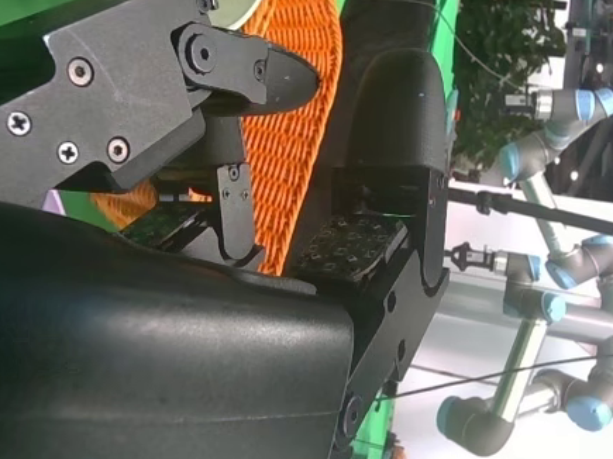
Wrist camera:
Query: What distance separates the point at 533,24 from the camera?
Options: 7.53 metres | 3.99 metres | 14.21 metres | 2.11 metres
Result: 3.99 metres
Query: What's the camera depth reading for the point at 506,37?
Options: 3.84 metres | 2.44 metres
Result: 3.84 metres
Query: Camera-to-point at 523,210 range?
Options: 0.10 metres | 0.91 metres | 0.44 metres | 0.21 metres
Result: 0.91 metres
Query: Between the point at 533,24 and the point at 85,95, how far is it?
Options: 2.07 metres | 4.56 metres
Result: 4.56 metres
Query: Which sits closer to the camera, the point at 454,261 or the point at 564,169, in this frame?
Options: the point at 564,169 | the point at 454,261
Result: the point at 454,261
Query: Who's closer to the camera, the point at 85,95 or the point at 589,9?
Options: the point at 589,9 | the point at 85,95
Result: the point at 85,95
